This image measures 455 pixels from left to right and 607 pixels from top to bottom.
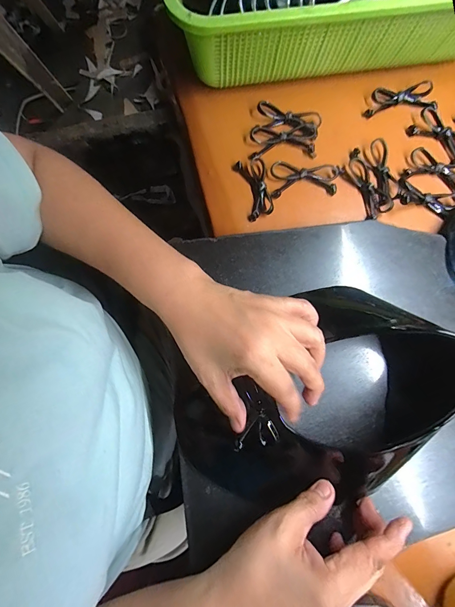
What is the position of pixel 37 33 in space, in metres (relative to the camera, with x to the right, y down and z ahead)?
(-0.598, -0.849, 0.999)

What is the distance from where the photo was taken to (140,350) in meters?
0.412

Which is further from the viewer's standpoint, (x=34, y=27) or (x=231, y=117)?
(x=34, y=27)

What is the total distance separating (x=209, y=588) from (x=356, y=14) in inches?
20.29

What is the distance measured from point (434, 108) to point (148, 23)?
985 millimetres

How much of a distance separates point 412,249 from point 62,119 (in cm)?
106.5

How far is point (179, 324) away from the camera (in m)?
0.249

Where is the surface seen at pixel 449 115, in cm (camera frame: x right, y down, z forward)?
(27.1, -22.9, 38.7)

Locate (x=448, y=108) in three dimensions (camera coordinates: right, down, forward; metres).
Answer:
(0.270, -0.238, 0.387)

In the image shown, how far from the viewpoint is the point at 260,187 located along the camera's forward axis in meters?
0.364

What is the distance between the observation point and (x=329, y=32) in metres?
0.316

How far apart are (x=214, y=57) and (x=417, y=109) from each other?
25.1 cm

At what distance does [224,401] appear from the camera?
0.266 meters

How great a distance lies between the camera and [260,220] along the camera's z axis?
1.208 feet

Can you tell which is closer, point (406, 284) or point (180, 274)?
point (180, 274)

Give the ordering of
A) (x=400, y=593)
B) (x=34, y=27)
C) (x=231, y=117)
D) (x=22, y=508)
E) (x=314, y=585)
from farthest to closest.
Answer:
(x=34, y=27)
(x=231, y=117)
(x=400, y=593)
(x=314, y=585)
(x=22, y=508)

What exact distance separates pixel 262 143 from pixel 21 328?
0.329 meters

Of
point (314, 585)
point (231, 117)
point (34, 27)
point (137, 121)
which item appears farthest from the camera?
point (34, 27)

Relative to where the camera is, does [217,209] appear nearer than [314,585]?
No

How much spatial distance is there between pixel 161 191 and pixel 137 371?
864mm

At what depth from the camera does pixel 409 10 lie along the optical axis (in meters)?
0.301

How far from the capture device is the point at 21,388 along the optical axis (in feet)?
0.646

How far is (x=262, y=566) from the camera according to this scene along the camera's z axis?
238 millimetres
